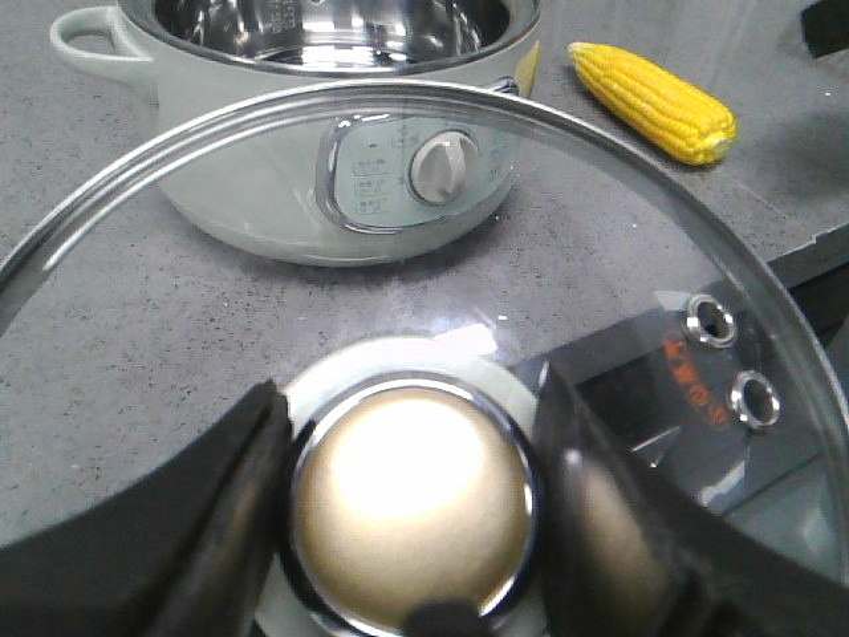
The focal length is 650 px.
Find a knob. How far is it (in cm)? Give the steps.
Location: (443, 166)
Endpoints: (420, 197), (466, 135)
Apparent span = √((466 - 420)² + (197 - 135)²) = 77 px
Actual span ≈ 3.9 cm
Depth = focal length × actual span / apparent span = 650 × 3.9 / 77 = 32.9 cm
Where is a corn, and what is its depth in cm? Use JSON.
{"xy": [687, 122], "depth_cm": 49.2}
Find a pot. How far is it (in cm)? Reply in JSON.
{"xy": [376, 191], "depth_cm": 33.4}
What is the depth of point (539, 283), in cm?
40.5
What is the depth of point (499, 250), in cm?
42.5
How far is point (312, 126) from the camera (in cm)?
31.0
